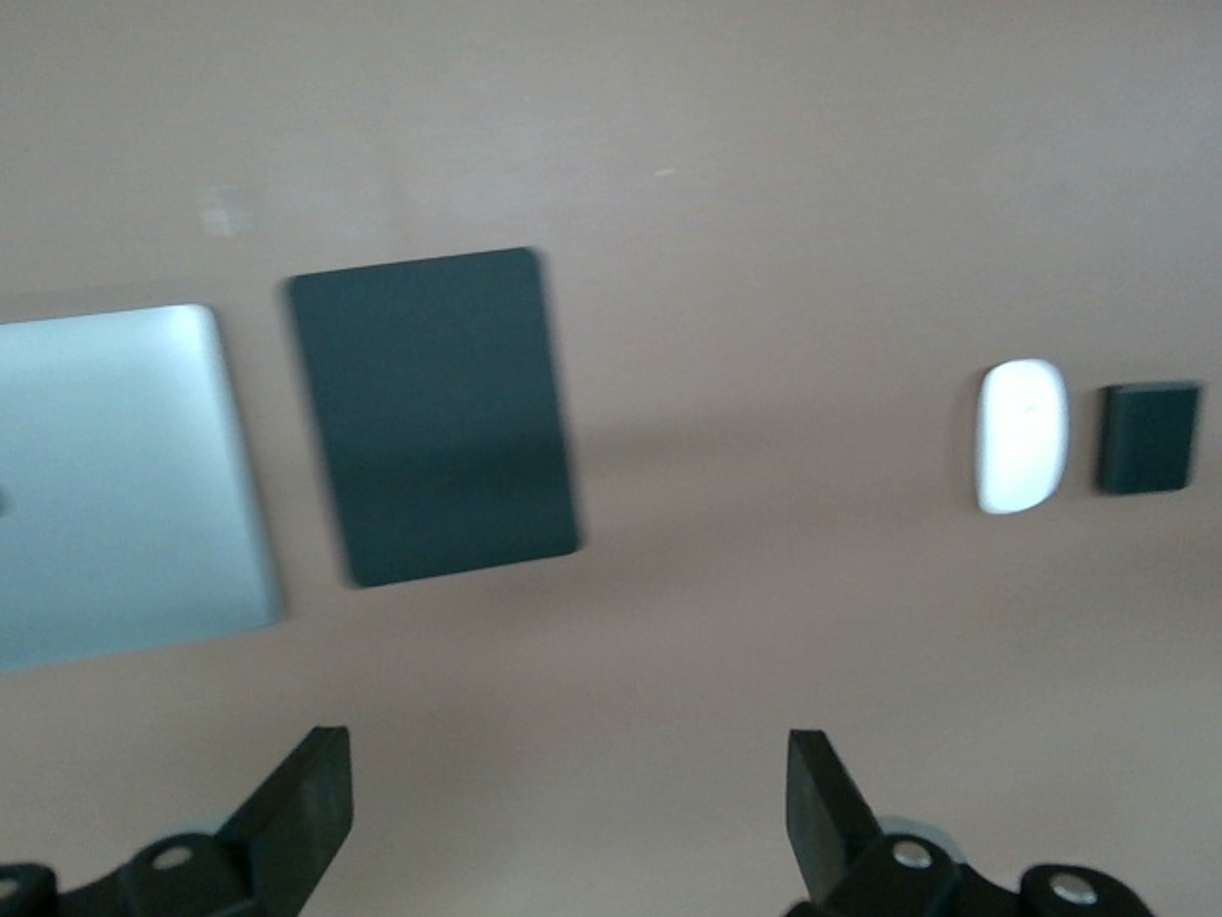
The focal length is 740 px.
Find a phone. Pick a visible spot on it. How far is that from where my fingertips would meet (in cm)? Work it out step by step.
Where the fingertips would meet: pixel (570, 746), depth ≈ 16.4 cm
Phone: pixel (1148, 436), depth ≈ 55.6 cm
Ahead = object depth − fingertip depth = 55.6 − 16.4 = 39.2 cm
Right of the fingertips ≈ 41.3 cm
Down from the fingertips ≈ -8.5 cm
Straight-line distance = √(ahead² + right² + down²) = √(39.2² + 41.3² + (-8.5)²) = 57.6 cm
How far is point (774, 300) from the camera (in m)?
0.501
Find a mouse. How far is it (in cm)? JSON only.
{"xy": [1022, 436], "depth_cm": 54.3}
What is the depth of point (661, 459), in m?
0.514
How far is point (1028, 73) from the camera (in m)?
0.493
